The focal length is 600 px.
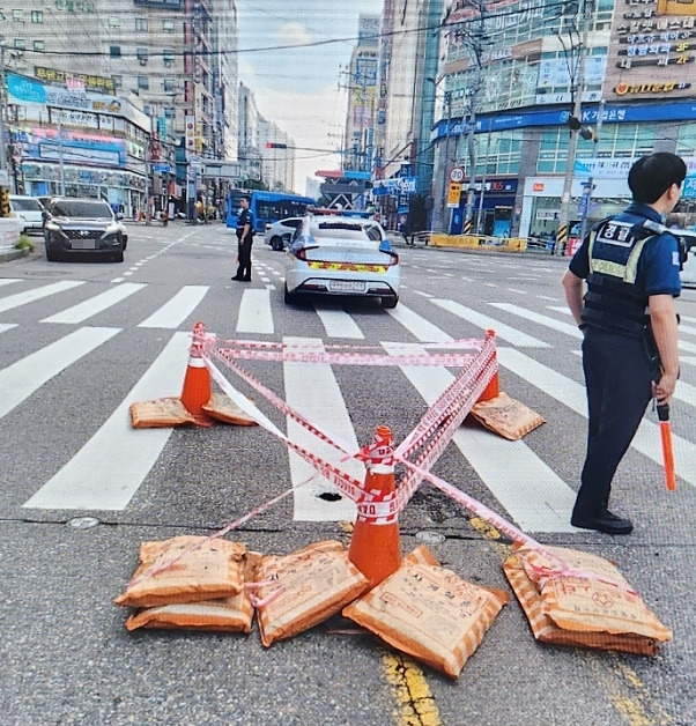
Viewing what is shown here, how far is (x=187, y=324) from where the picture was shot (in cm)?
876

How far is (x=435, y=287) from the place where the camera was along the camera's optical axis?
1588 cm

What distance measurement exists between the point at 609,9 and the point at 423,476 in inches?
1905

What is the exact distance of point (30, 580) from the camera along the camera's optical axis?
271 centimetres

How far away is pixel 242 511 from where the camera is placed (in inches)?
136

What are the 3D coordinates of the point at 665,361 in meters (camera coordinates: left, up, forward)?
(-1.59, 0.01, 3.01)

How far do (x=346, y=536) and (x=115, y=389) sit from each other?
10.9 feet

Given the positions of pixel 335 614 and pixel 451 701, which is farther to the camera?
pixel 335 614

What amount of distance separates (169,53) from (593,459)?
84.1 ft

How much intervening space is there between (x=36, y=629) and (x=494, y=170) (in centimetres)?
4943

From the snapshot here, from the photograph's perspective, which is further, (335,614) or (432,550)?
(432,550)

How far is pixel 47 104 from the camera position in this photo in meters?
59.9

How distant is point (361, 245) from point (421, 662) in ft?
28.9

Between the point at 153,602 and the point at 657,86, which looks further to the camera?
the point at 657,86

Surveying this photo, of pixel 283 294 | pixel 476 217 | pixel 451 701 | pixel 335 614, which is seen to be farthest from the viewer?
pixel 476 217

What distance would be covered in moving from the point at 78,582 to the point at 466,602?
5.65 ft

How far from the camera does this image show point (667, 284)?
9.45 ft

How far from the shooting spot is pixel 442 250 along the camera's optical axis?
38875 millimetres

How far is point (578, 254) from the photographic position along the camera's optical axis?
11.6ft

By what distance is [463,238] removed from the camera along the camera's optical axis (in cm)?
3972

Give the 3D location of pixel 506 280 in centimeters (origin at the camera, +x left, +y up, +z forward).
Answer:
(-514, 267, 1944)

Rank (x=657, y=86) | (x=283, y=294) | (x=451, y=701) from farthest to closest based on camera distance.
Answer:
1. (x=657, y=86)
2. (x=283, y=294)
3. (x=451, y=701)

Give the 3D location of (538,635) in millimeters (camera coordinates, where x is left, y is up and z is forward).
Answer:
(-772, -1106, 2441)
